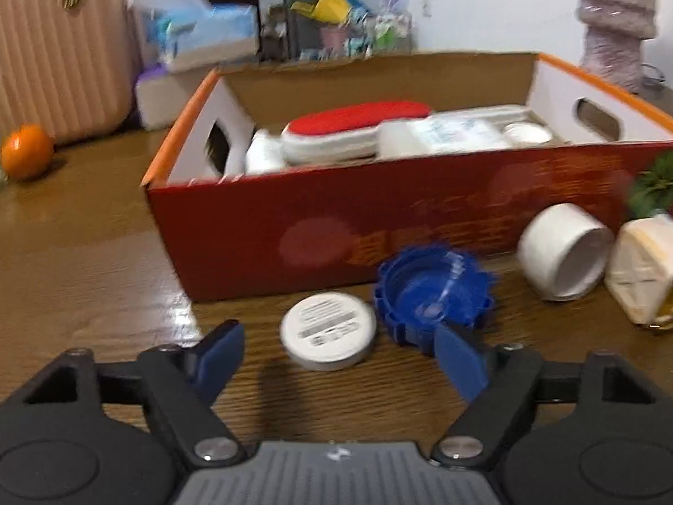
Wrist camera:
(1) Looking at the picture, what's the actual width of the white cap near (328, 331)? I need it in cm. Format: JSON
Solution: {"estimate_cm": 4.1}
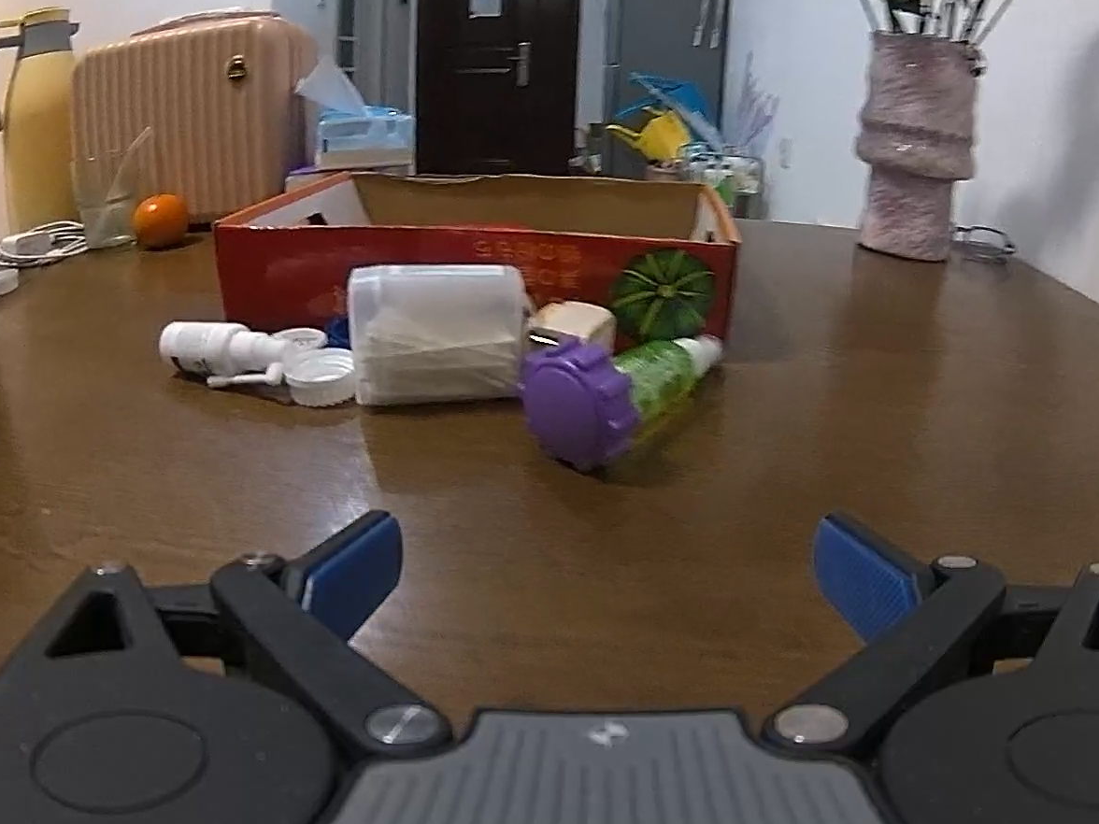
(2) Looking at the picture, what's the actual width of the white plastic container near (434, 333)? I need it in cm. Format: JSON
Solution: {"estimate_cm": 8.2}
